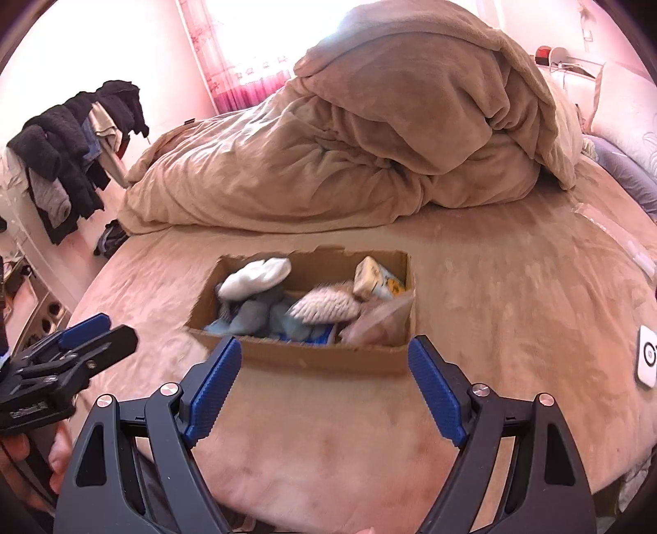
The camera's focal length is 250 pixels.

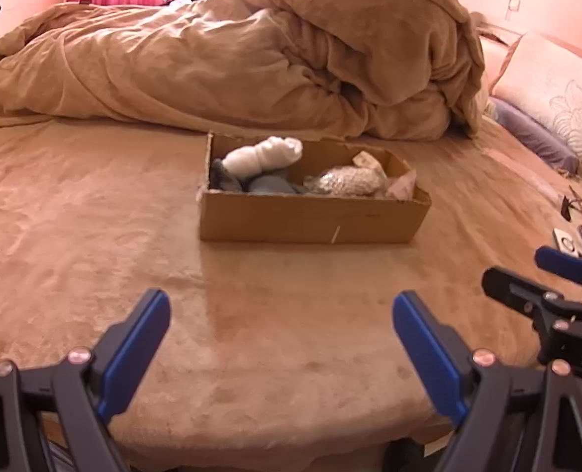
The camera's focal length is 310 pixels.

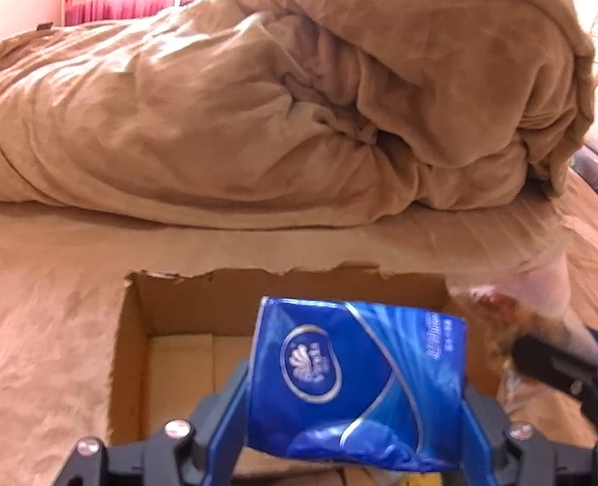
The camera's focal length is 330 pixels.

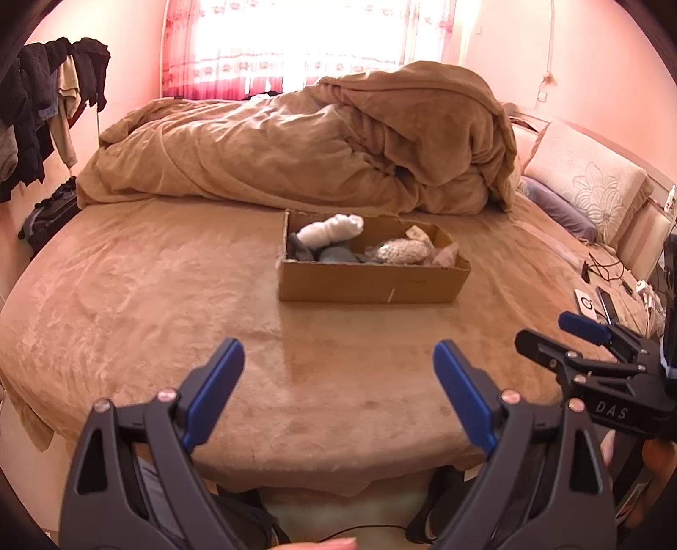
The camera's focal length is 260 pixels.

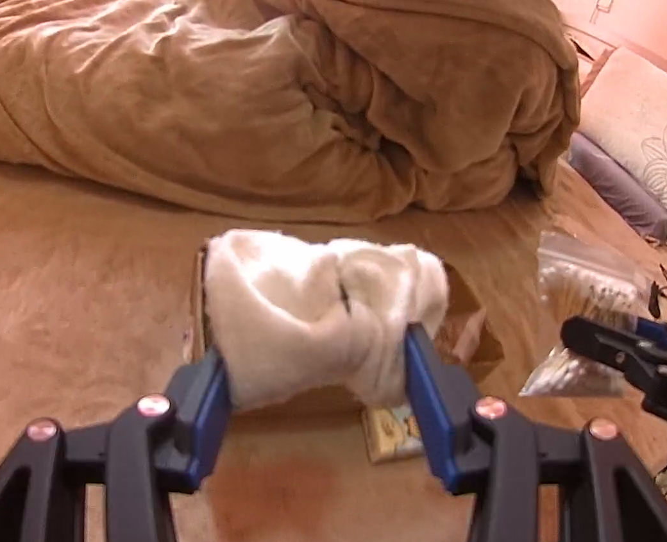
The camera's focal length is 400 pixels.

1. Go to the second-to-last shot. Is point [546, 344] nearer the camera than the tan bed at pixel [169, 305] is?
Yes
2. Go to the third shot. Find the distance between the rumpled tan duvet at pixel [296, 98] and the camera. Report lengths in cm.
Around 34.1 centimeters
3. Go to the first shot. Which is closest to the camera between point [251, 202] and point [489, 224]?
Point [489, 224]
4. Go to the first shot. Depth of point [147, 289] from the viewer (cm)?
Around 45.0 centimeters
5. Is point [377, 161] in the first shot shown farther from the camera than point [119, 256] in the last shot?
Yes
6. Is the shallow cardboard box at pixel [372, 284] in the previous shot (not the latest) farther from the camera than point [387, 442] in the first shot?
Yes
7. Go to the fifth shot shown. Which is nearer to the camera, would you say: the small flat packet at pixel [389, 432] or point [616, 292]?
Point [616, 292]
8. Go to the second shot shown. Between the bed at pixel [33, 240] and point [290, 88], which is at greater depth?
Point [290, 88]
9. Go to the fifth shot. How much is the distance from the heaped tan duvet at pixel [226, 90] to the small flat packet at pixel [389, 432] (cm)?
Around 36.5 centimeters
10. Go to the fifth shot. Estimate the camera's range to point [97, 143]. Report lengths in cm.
Around 37.8 centimeters
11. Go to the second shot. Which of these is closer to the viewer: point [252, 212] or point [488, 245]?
Point [252, 212]
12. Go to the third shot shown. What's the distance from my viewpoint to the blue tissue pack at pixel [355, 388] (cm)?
Around 9.0 centimeters
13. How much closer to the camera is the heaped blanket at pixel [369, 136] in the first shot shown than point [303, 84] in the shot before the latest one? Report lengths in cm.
177.2 centimeters
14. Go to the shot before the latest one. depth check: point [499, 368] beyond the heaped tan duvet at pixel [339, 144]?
No
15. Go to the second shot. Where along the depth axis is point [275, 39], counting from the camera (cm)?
Around 43.7 centimeters
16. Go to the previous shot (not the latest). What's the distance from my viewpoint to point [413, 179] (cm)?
Around 54.8 centimeters
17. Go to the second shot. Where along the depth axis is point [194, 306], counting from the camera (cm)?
Around 25.7 centimeters
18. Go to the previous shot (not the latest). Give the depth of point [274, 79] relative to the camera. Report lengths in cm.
Around 204.1 centimeters
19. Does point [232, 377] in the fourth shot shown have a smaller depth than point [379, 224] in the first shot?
Yes
